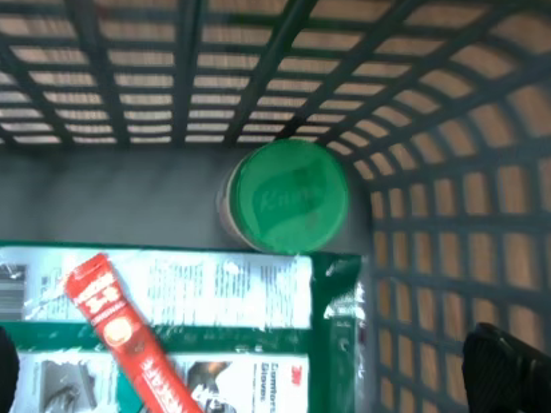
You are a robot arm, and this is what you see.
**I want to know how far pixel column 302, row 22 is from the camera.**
6.0 inches.

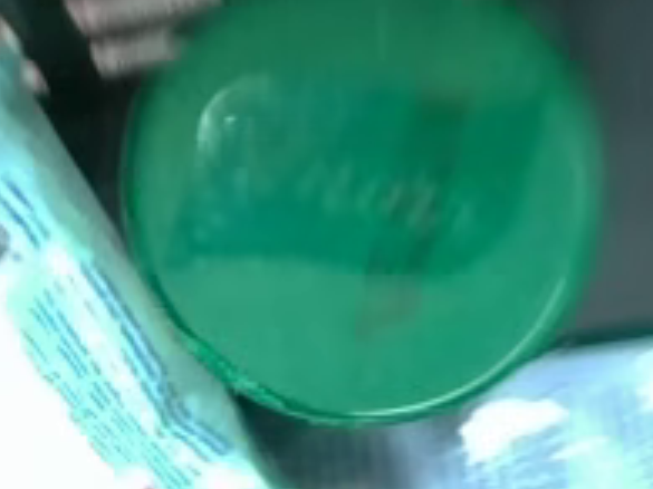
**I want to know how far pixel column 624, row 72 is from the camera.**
8.6 inches.

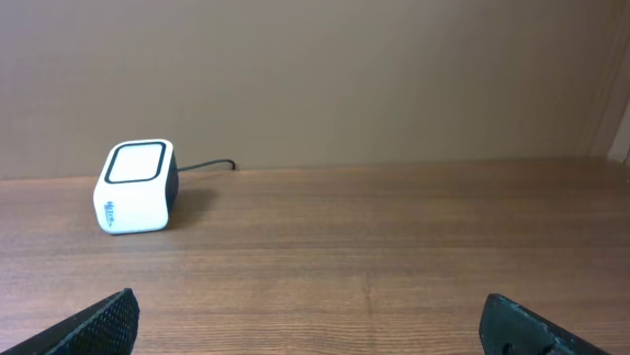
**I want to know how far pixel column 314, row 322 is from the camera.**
12.7 inches.

